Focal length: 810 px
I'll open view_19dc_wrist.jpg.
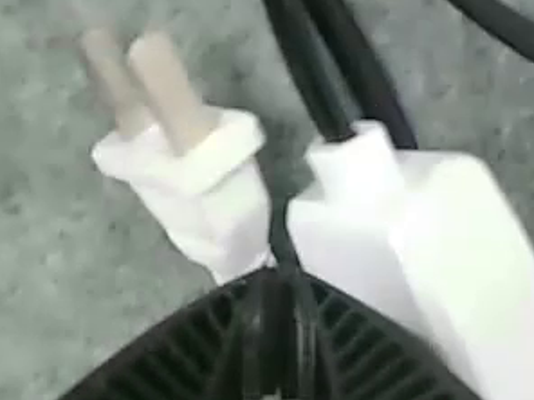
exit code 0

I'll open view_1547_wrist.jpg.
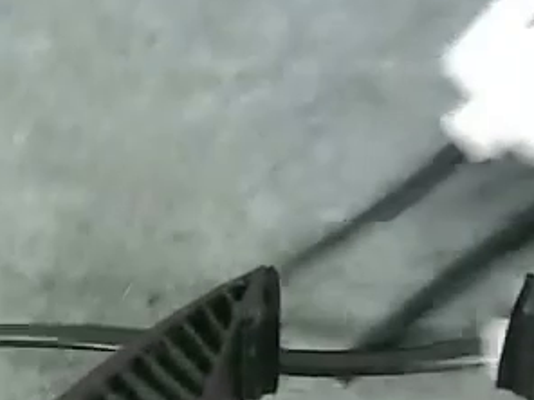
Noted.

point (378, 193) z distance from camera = 17.3 cm
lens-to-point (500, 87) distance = 14.8 cm
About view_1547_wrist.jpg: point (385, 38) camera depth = 17.6 cm
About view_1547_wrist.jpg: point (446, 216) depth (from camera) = 16.6 cm
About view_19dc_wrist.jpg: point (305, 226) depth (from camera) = 11.1 cm
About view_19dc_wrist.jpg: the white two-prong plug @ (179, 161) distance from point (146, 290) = 2.6 cm
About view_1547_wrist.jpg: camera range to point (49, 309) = 20.1 cm
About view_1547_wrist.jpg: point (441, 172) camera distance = 16.8 cm
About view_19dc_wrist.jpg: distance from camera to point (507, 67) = 11.5 cm
